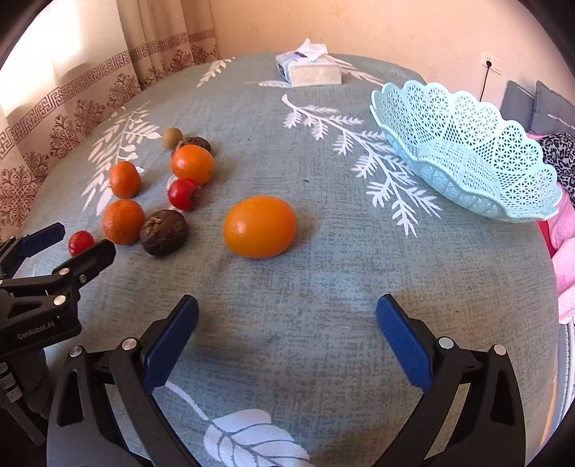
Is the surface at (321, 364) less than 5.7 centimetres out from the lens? No
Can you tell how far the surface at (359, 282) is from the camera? 12.2 centimetres
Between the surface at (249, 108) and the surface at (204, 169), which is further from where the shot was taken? The surface at (249, 108)
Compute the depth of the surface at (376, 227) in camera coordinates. 14.4 centimetres
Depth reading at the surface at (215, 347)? 10.4 centimetres
